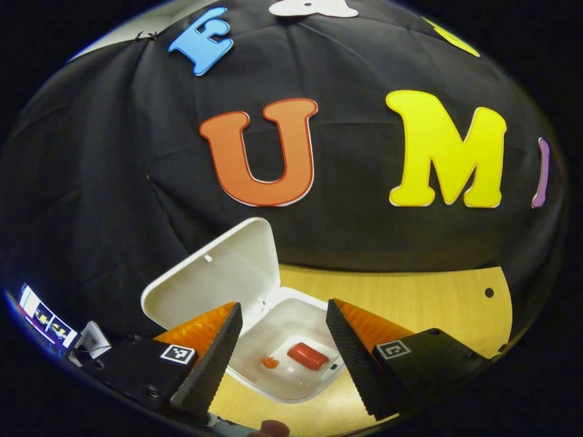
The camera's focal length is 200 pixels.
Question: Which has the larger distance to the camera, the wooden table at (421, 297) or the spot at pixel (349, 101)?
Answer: wooden table at (421, 297)

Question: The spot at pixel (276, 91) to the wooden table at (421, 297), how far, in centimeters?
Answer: 79.7

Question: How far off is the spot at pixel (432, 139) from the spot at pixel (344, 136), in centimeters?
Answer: 18.9

